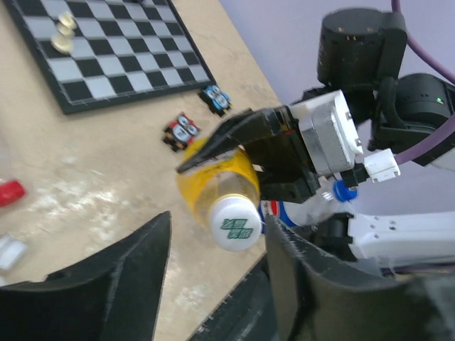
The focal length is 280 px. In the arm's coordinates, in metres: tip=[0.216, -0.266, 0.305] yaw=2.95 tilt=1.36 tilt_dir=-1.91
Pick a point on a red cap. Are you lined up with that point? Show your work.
Red cap: pixel (11, 190)
Going straight down, the gripper lands at: (96, 273)
Offset right in the image ≈ -0.112 m
Offset up in the image ≈ 0.075 m
Image right, in the arm's axes = (cos(yaw), sin(yaw)) = (cos(2.95), sin(2.95)) = (-0.982, 0.190)
Image up, in the arm's axes = (-sin(yaw), cos(yaw)) = (-0.190, -0.982)
Move = offset right × image right + offset up × image up = -0.112 × (-0.982, 0.190) + 0.075 × (-0.190, -0.982) = (0.096, -0.095) m
New position = tip + move = (0.216, -0.266) + (0.096, -0.095) = (0.312, -0.361) m
Length of the move = √(0.096² + (-0.095)²) = 0.135 m
Lined up (within 0.02 m)? 0.135 ≥ 0.02, so no
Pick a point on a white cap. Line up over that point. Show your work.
White cap: pixel (236, 224)
Going straight down, the gripper lands at: (96, 273)
Offset right in the image ≈ 0.018 m
Offset up in the image ≈ 0.001 m
Image right, in the arm's axes = (cos(yaw), sin(yaw)) = (cos(2.95), sin(2.95)) = (-0.982, 0.190)
Image up, in the arm's axes = (-sin(yaw), cos(yaw)) = (-0.190, -0.982)
Move = offset right × image right + offset up × image up = 0.018 × (-0.982, 0.190) + 0.001 × (-0.190, -0.982) = (-0.018, 0.002) m
New position = tip + move = (0.216, -0.266) + (-0.018, 0.002) = (0.198, -0.264) m
Length of the move = √((-0.018)² + 0.002²) = 0.018 m
Lined up to begin with (within 0.02 m)? 0.018 < 0.02, so yes
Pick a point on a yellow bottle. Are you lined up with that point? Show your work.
Yellow bottle: pixel (218, 190)
Going straight down, the gripper lands at: (96, 273)
Offset right in the image ≈ 0.016 m
Offset up in the image ≈ 0.030 m
Image right, in the arm's axes = (cos(yaw), sin(yaw)) = (cos(2.95), sin(2.95)) = (-0.982, 0.190)
Image up, in the arm's axes = (-sin(yaw), cos(yaw)) = (-0.190, -0.982)
Move = offset right × image right + offset up × image up = 0.016 × (-0.982, 0.190) + 0.030 × (-0.190, -0.982) = (-0.021, -0.026) m
New position = tip + move = (0.216, -0.266) + (-0.021, -0.026) = (0.195, -0.292) m
Length of the move = √((-0.021)² + (-0.026)²) = 0.033 m
Lined up (within 0.02 m)? 0.033 ≥ 0.02, so no
